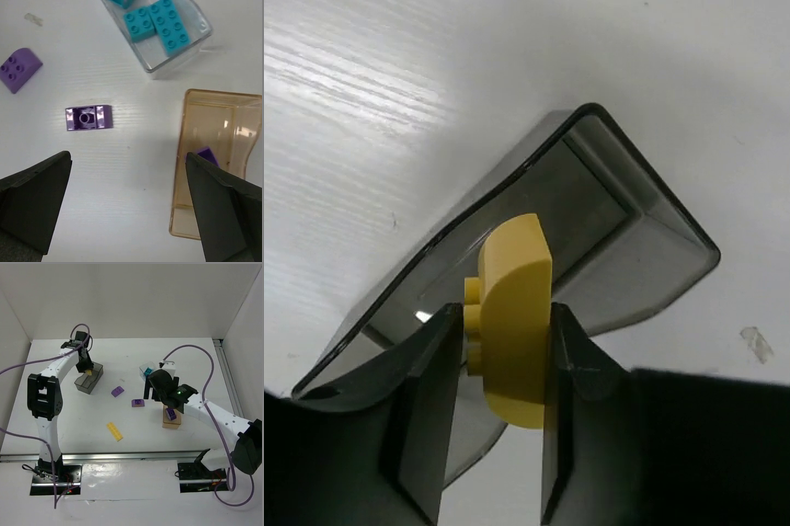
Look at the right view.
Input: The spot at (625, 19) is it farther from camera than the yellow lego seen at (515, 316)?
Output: yes
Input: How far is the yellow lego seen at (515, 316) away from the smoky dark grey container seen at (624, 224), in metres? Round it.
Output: around 0.13 m
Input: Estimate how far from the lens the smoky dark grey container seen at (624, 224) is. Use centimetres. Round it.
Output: around 22 cm
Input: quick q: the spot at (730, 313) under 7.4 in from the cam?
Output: no
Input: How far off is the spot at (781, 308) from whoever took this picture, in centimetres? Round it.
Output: around 25 cm
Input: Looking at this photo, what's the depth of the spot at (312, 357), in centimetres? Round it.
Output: around 23 cm
